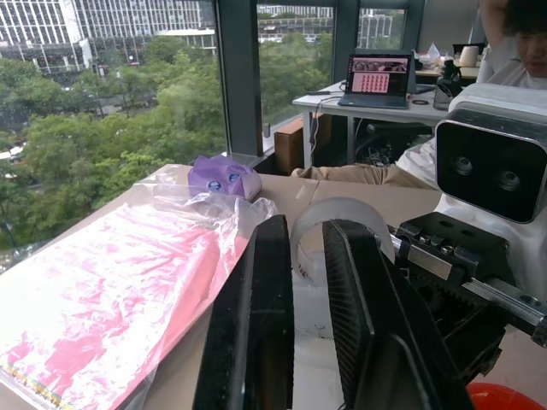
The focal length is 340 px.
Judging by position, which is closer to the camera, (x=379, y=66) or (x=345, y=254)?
(x=345, y=254)

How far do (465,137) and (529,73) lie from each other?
1.041m

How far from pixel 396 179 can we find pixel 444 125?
0.883m

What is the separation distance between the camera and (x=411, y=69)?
1.368 meters

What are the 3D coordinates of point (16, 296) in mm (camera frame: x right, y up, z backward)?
(-299, -104, -388)

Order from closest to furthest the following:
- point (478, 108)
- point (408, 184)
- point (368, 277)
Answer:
1. point (368, 277)
2. point (478, 108)
3. point (408, 184)

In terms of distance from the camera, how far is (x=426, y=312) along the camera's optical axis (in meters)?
0.064

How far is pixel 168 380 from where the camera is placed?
0.317 m

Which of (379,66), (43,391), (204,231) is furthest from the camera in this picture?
(379,66)

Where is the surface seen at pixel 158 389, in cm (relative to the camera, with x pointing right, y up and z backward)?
(-10.6, -16.8, -30.8)

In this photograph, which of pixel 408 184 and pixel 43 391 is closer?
pixel 43 391

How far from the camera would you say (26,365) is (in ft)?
1.035

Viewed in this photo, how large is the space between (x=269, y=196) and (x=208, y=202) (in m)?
0.127

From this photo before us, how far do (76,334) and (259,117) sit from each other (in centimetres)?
130.7

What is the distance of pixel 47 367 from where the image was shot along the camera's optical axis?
1.016 feet

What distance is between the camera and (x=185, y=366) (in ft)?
1.080

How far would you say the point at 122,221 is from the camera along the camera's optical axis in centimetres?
53.3

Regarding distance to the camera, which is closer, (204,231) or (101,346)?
(101,346)

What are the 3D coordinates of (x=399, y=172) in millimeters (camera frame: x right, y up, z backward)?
(361, 100, -969)

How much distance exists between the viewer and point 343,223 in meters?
0.089

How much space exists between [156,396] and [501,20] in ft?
4.156

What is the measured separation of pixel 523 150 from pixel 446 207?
4.8cm

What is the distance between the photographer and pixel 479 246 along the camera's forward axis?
13.4 cm
